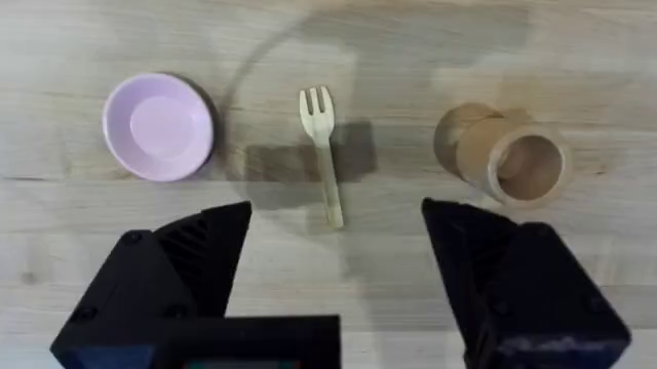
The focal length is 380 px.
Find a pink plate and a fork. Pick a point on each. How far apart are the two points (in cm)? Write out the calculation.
Pink plate: at (156, 113), depth ≈ 27.8 cm
Fork: at (318, 117), depth ≈ 28.6 cm
Offset in the image plane ≈ 12.0 cm
Depth offset = 28.6 - 27.8 = 0.8 cm
Straight-line distance = sqrt(offset in the image plane^2 + depth offset^2) = sqrt(12.0^2 + 0.8^2) = 12.0 cm
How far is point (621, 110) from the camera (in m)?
0.30
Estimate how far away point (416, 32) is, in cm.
27.7
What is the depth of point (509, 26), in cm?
27.9
